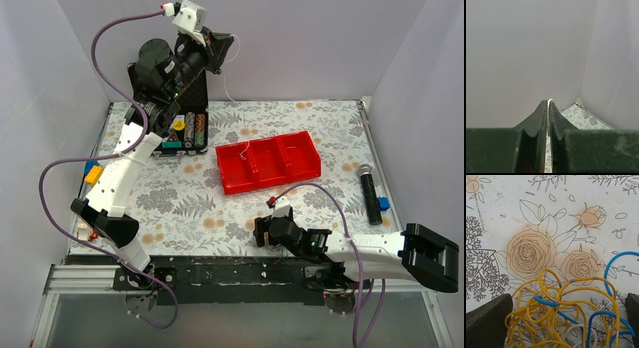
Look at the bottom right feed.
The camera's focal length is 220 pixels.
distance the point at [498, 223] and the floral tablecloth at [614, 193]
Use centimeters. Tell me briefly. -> Roughly 9.5 cm in a straight line.
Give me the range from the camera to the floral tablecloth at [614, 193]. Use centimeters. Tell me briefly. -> 15.8 cm or so.
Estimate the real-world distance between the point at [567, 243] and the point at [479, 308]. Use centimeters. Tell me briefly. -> About 7.9 cm, straight-line.
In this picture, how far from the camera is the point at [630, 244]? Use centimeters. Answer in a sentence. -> It's roughly 15.2 cm from the lens.
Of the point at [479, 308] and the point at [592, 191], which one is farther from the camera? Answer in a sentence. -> That would be the point at [592, 191].
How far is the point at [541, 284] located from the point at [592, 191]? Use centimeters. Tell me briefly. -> Somewhere around 8.0 cm.
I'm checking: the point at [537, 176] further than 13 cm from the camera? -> yes
